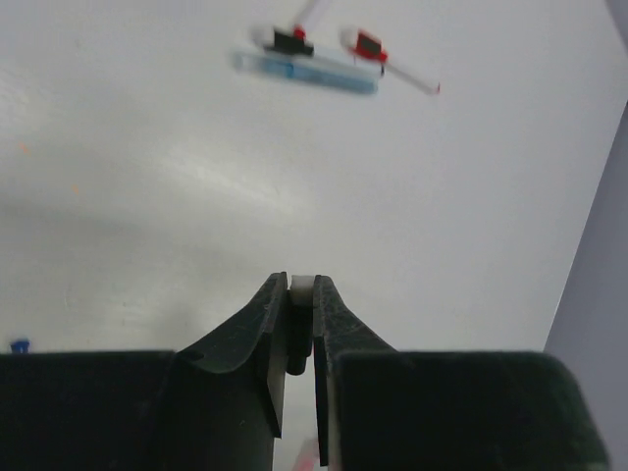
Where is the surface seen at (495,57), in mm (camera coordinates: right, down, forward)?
(184, -190, 393)

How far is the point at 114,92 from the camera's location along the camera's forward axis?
0.208 metres

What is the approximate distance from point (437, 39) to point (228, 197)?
240 mm

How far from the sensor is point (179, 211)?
0.793 feet

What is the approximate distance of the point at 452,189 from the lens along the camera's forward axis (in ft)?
1.305

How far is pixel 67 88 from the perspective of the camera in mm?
196

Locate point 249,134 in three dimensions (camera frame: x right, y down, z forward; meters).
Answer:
(-0.045, -0.071, 0.258)

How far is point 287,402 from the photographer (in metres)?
0.108

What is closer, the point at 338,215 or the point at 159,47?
the point at 159,47

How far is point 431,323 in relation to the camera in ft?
1.389

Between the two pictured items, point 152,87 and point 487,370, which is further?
point 152,87

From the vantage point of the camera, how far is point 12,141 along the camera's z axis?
188 mm

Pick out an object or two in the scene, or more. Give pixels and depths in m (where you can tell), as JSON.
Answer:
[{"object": "light blue pen", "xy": [304, 72], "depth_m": 0.269}, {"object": "small black pen cap", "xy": [301, 294]}, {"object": "red cap", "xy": [368, 43], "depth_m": 0.296}]

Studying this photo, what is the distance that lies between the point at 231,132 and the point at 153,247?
0.088m

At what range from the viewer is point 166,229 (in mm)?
239

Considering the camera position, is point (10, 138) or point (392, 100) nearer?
point (10, 138)

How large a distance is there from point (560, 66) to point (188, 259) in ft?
1.645

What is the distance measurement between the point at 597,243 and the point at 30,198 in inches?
30.54
